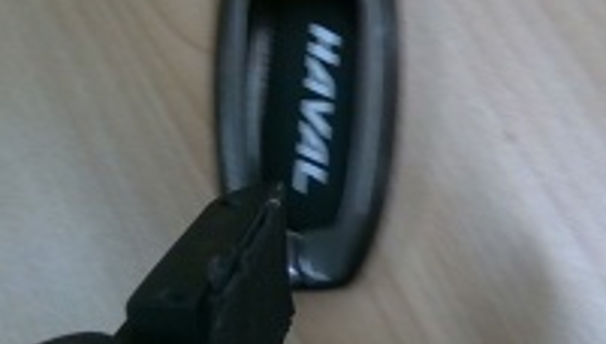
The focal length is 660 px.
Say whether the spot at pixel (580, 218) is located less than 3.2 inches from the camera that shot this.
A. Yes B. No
B
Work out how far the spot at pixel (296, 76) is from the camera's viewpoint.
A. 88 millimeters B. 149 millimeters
B
